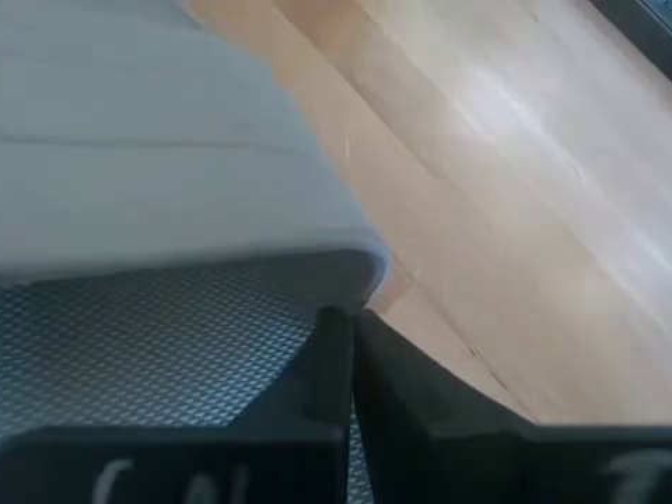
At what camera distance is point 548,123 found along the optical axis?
26.3 centimetres

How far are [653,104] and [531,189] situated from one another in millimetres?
187

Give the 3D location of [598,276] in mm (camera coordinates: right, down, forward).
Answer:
(124, 12, 220)

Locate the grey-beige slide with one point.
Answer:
(287, 303)

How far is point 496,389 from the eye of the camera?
0.163m

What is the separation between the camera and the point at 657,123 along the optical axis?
0.325 meters

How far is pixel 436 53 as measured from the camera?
0.803ft

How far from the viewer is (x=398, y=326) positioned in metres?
0.158

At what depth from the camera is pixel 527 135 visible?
249 millimetres

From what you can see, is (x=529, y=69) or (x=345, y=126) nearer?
(x=345, y=126)

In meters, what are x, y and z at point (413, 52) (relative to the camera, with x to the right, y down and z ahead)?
(0.040, -0.103, 0.237)

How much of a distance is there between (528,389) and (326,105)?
5.39 inches

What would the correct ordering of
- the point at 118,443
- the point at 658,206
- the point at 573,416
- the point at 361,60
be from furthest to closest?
the point at 658,206 → the point at 361,60 → the point at 573,416 → the point at 118,443

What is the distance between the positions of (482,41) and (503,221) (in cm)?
12.9

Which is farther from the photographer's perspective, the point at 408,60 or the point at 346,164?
the point at 408,60

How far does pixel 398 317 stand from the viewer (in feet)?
0.524

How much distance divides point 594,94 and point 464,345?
0.752ft

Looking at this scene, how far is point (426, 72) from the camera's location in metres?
0.234
